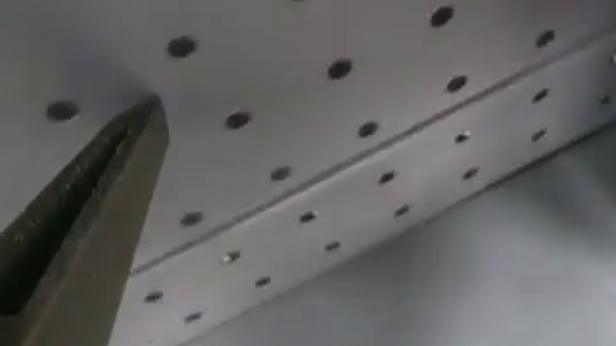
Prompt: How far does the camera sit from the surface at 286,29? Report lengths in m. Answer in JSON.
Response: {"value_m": 0.12}

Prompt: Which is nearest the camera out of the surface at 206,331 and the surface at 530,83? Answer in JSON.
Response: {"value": "surface at 530,83"}

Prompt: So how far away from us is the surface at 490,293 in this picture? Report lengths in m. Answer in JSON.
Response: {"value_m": 0.19}

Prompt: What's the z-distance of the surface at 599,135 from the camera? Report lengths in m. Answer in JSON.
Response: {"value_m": 0.21}

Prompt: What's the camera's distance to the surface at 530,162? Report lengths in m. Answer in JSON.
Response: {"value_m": 0.21}

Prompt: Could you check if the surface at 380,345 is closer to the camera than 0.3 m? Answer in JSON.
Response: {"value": true}

